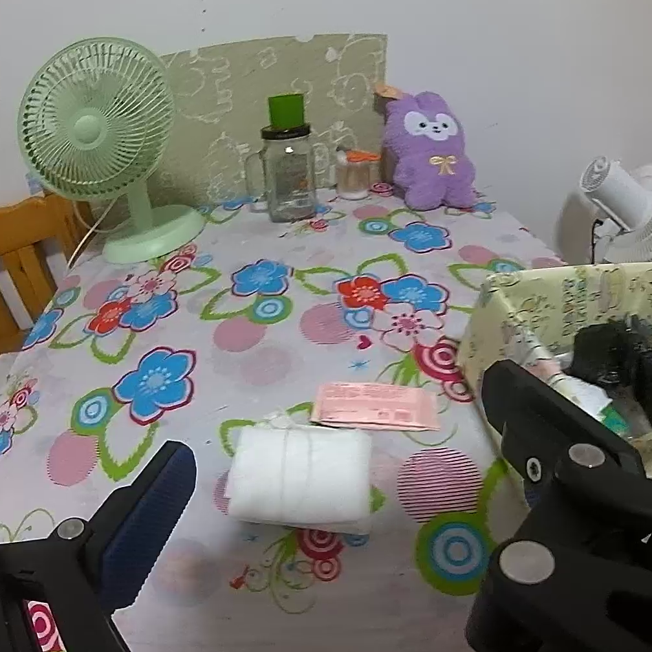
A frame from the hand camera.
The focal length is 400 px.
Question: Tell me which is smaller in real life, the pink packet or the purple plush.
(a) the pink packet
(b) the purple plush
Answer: (a) the pink packet

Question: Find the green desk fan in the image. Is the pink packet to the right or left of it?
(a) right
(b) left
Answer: (a) right

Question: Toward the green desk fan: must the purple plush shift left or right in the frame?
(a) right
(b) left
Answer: (b) left

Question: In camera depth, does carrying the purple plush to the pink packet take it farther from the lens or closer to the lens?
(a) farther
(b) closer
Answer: (b) closer

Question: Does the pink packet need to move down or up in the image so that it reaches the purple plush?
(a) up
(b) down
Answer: (a) up

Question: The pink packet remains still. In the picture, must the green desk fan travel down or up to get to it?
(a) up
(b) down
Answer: (b) down

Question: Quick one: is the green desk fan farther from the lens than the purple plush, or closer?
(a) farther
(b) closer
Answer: (b) closer

